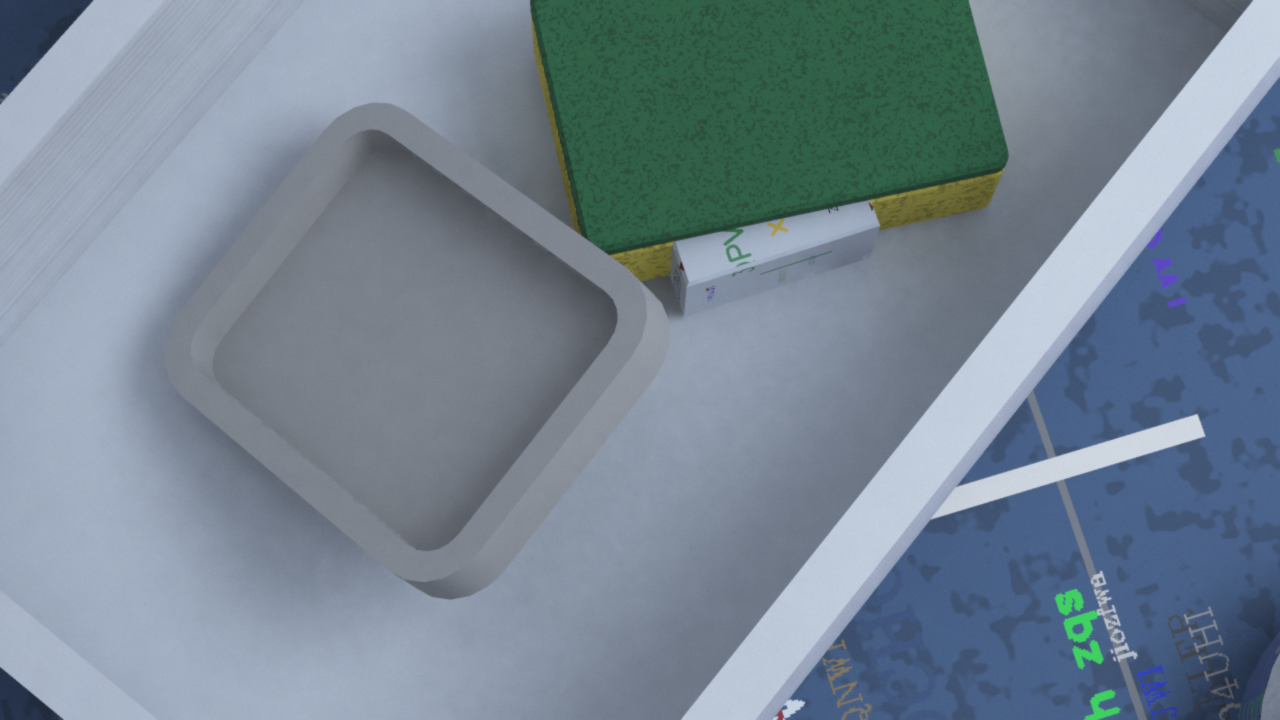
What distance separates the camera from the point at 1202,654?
67.6 cm

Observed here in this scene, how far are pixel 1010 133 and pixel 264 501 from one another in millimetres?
191

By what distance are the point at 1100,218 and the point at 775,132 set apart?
3.17 inches

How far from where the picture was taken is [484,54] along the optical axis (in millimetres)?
705

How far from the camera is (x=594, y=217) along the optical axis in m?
0.660

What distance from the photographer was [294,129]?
2.298 ft

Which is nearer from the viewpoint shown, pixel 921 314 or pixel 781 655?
pixel 781 655

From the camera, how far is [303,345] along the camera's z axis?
2.208 ft

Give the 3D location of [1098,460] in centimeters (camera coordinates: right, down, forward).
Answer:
(10.4, 2.3, 68.7)

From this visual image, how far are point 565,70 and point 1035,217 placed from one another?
0.115m

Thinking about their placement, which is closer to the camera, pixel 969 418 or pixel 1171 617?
pixel 969 418

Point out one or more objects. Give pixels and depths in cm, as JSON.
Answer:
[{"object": "tray", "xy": [417, 349], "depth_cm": 66.0}]

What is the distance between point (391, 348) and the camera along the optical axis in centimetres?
66.3

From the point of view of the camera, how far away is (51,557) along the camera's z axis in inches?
26.63

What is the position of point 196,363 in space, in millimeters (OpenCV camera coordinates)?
(-98, 1, 673)

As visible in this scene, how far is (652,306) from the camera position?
2.077ft
